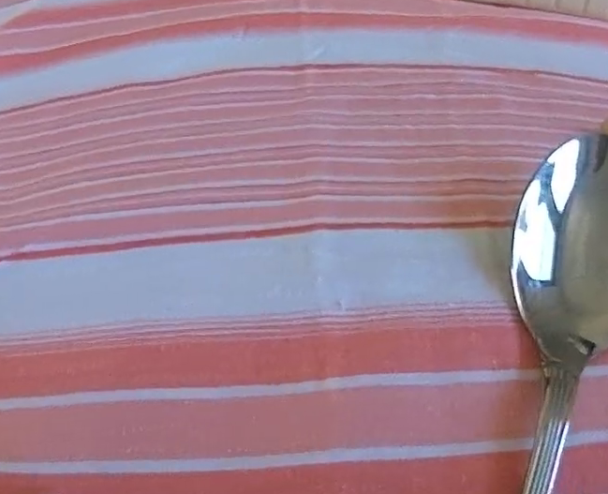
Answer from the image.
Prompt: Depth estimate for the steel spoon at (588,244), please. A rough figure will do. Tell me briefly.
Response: 127 mm, roughly.

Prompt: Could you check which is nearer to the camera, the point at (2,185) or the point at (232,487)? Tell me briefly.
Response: That would be the point at (232,487).

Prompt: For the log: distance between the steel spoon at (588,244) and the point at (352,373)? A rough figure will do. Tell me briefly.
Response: Around 65 mm.

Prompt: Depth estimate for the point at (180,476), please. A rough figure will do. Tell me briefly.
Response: I'd say 109 mm.

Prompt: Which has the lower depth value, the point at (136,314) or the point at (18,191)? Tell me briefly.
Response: Looks like the point at (136,314).

